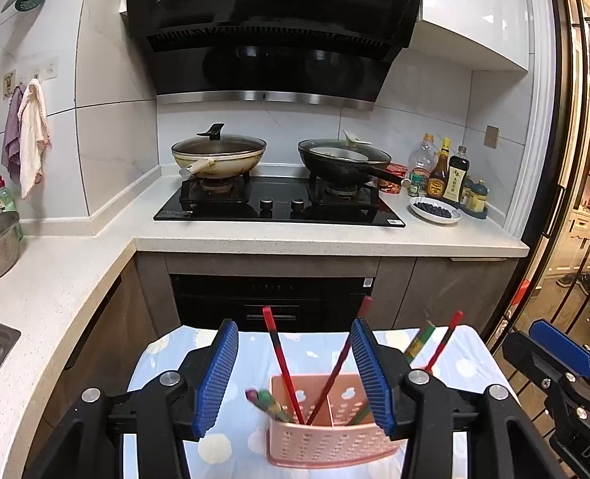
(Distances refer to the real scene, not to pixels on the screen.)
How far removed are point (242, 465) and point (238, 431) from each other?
0.179 feet

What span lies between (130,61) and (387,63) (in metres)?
0.914

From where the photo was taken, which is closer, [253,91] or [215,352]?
[215,352]

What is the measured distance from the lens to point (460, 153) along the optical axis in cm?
95.5

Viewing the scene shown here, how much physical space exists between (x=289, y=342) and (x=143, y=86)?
1033 mm

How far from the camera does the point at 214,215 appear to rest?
793mm

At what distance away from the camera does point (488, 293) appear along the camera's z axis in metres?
0.896

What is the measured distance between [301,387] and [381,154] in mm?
848

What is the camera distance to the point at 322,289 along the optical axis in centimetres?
80.5

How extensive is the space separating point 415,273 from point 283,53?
870 millimetres

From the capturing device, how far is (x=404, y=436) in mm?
62

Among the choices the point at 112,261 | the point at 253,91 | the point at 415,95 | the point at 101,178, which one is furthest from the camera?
the point at 415,95

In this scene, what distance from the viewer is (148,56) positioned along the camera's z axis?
0.765m

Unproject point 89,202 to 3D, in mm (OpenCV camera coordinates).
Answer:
(-565, -107, 621)

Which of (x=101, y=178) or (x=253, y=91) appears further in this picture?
(x=253, y=91)

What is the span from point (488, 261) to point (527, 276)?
0.971 ft

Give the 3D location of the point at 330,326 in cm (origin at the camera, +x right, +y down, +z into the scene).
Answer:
(11.5, 28.2, 88.3)

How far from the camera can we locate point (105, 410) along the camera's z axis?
0.196ft

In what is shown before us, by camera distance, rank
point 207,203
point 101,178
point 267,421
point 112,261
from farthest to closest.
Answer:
1. point 207,203
2. point 101,178
3. point 112,261
4. point 267,421

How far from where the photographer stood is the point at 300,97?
3.346 feet

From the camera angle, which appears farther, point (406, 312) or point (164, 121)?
point (164, 121)

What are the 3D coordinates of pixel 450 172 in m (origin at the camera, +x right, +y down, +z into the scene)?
(0.623, -0.274, 0.985)

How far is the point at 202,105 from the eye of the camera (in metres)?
1.046
